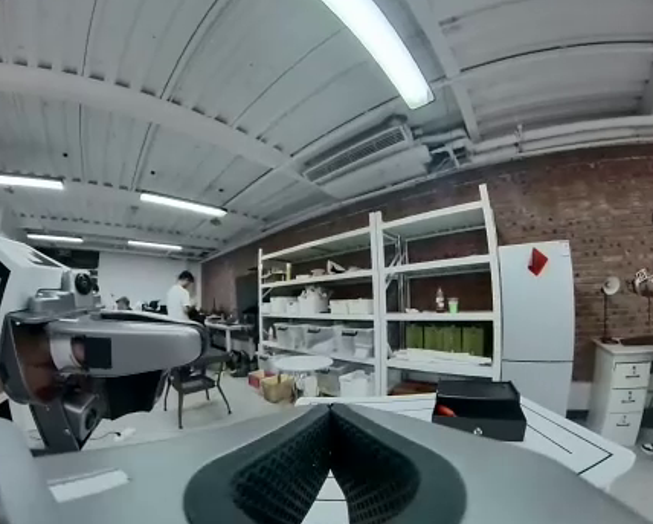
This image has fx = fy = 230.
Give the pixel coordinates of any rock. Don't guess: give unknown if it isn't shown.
unknown
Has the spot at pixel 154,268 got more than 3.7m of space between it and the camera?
Yes
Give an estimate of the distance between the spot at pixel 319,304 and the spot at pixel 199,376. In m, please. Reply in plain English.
About 1.66m.
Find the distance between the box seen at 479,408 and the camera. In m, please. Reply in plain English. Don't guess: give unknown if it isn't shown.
Roughly 0.53m.
